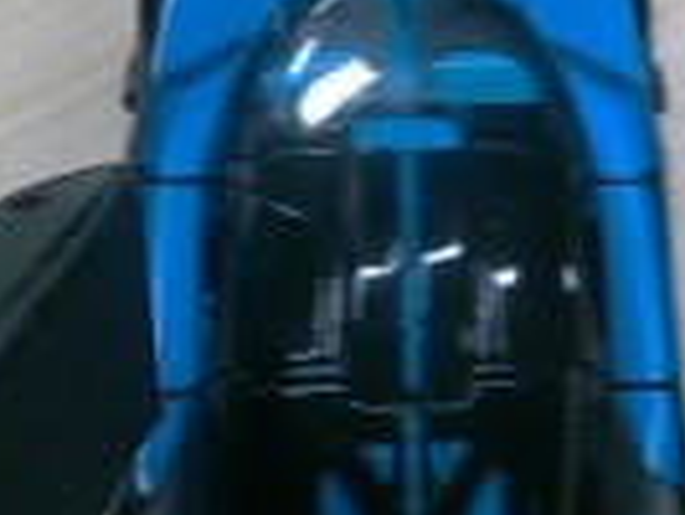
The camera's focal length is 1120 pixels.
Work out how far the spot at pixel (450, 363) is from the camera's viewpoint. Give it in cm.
10.6 cm

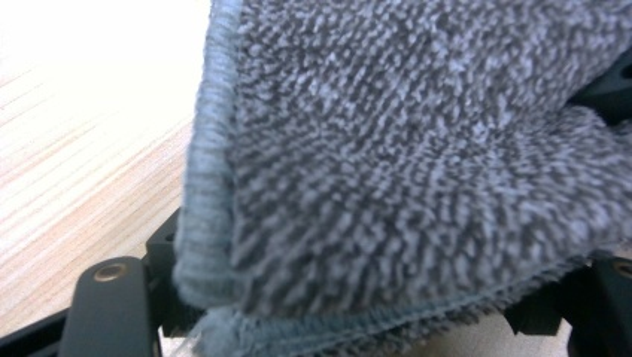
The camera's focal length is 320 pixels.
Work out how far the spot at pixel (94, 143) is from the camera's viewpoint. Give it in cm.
12.6 cm

